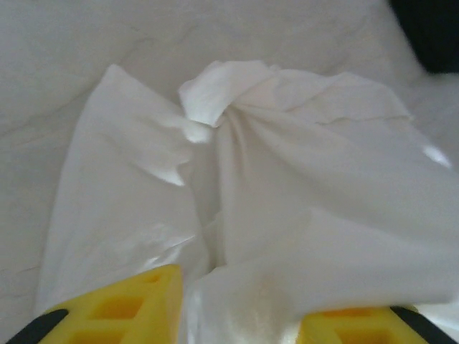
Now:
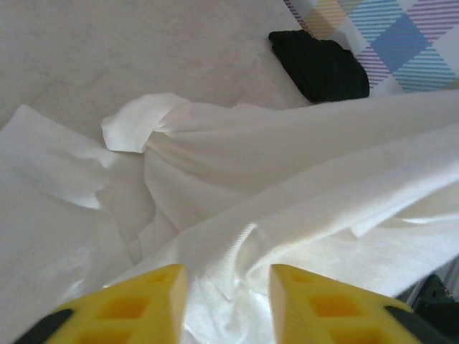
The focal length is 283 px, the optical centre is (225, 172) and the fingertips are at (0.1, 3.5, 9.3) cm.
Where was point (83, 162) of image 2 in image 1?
[167, 131]
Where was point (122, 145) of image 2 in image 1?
[198, 116]
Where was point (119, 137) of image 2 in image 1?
[195, 107]
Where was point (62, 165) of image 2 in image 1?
[147, 133]
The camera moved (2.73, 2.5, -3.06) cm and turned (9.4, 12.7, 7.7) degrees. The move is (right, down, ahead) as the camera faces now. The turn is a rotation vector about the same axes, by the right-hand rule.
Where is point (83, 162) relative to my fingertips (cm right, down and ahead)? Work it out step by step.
In image 1: (167, 131)
Lens distortion: small
With the camera's turn undone = (167, 131) rotated by (-9.4, -12.7, -7.7) degrees = (96, 190)
Shift in y = 190 − 162 = 28 px
Pixels from centre = 190 − 172 = 18 px
Depth = (focal length × move down − pixels from centre × move ahead) ÷ shift = (283 × 2.5 − 18 × (-3.06)) ÷ 28 = (707.5 − (-55.08)) ÷ 28 = 762.58 ÷ 28 = 27.2 cm
Right of the camera ≈ -13.8 cm
Down from the camera ≈ -1.0 cm
Offset = (right, down, depth) − fingertips = (-13.8, -1.0, 27.2) − (0.1, 3.5, 9.3) = (-13.9, -4.5, 17.9) cm
Between the fingers? no
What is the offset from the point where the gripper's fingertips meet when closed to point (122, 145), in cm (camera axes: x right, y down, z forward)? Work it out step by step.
In image 1: (198, 116)
Lens distortion: small
With the camera's turn undone = (198, 116) rotated by (-9.4, -12.7, -7.7) degrees = (129, 170)
Shift in y = 170 − 145 = 25 px
Pixels from centre = 170 − 172 = -2 px
Depth = (focal length × move down − pixels from centre × move ahead) ÷ shift = (283 × 2.5 − (-2) × (-3.06)) ÷ 25 = (707.5 − 6.12) ÷ 25 = 701.38 ÷ 25 = 28.1 cm
Right of the camera = (x − centre x) × depth ÷ focal length = (122 − 225) × 28.1 ÷ 283 = -10.2 cm
Down from the camera = (y − centre y) × depth ÷ focal length = (145 − 172) × 28.1 ÷ 283 = -2.7 cm
Offset = (right, down, depth) − fingertips = (-10.2, -2.7, 28.1) − (0.1, 3.5, 9.3) = (-10.3, -6.2, 18.8) cm
Between the fingers? no
